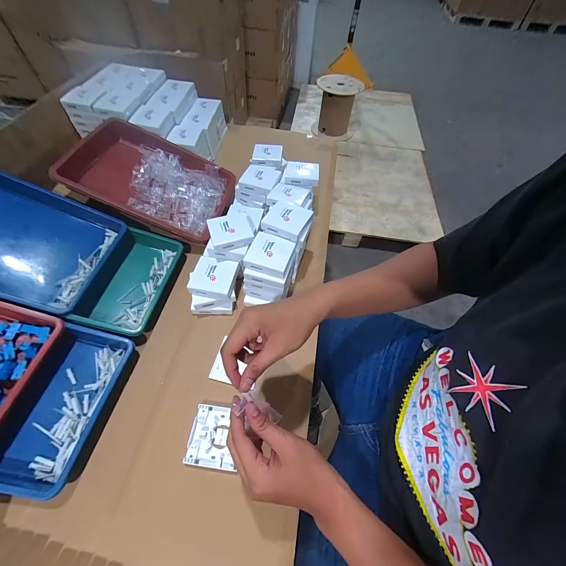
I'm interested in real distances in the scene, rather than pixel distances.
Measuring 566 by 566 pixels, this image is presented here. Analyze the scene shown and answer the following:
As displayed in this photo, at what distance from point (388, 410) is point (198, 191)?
63.5 centimetres

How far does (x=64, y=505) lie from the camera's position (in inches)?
15.26

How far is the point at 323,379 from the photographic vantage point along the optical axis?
0.57 m

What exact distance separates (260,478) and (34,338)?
45.4 centimetres

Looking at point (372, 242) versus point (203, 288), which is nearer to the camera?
point (203, 288)

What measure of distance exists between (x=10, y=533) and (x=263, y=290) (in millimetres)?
504

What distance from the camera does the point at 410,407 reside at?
1.118 ft

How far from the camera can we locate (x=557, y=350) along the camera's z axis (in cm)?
20.3

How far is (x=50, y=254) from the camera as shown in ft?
1.73

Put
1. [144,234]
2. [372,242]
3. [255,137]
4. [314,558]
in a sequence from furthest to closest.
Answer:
[372,242] → [255,137] → [144,234] → [314,558]

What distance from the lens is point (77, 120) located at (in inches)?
27.46

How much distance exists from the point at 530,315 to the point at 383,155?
2097 mm

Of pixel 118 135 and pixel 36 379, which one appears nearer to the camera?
pixel 36 379

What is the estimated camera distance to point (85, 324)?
1.575 ft

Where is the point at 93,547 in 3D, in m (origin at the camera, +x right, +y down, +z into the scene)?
(-0.261, 0.364, 0.365)

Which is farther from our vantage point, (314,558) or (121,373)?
(121,373)

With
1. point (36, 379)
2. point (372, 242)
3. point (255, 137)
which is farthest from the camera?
point (372, 242)

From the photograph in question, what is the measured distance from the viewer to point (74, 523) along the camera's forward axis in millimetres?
376

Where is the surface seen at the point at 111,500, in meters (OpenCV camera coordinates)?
(-0.254, 0.323, 0.394)

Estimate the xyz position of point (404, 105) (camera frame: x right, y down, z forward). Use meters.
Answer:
(0.941, -1.371, 2.057)

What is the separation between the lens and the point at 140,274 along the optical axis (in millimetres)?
590

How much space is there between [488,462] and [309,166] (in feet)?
2.26

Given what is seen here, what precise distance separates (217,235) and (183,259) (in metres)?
0.14
